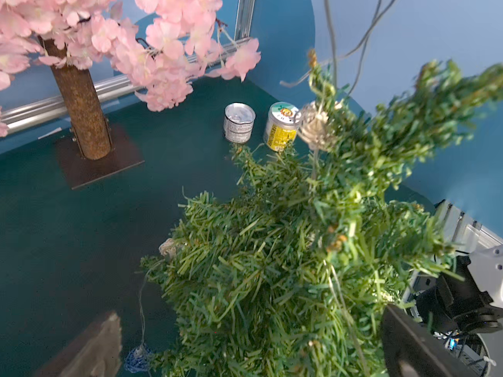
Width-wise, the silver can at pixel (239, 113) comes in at 7.1 centimeters.
